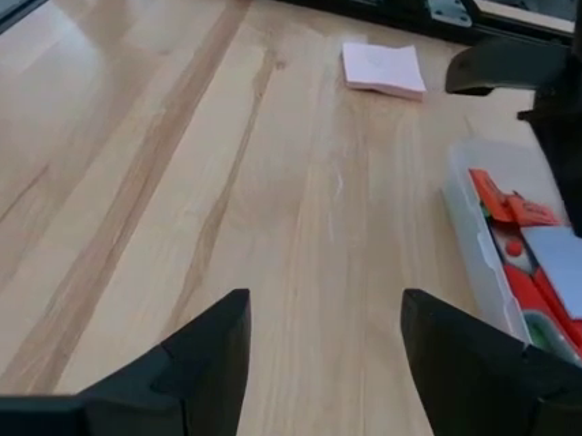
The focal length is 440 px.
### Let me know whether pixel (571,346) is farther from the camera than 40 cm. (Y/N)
N.

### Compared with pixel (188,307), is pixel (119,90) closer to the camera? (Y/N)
N.

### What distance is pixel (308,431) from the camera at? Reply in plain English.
It's about 19.7 cm away.

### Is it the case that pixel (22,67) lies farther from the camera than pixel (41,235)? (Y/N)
Y.

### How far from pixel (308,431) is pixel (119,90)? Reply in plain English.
Straight line: 28.5 cm.

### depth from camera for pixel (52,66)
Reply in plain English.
It's about 35.4 cm away.

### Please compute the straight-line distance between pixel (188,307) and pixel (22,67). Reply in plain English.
Best guess: 25.7 cm.

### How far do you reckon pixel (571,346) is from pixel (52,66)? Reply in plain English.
My estimate is 40.4 cm.

